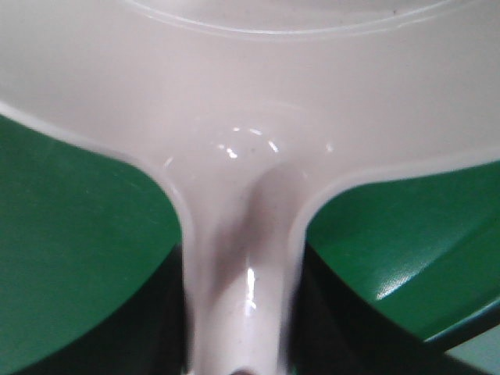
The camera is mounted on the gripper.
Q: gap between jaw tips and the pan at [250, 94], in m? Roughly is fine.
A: approx. 0.05 m
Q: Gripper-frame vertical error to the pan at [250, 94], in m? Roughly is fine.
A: 0.05 m up
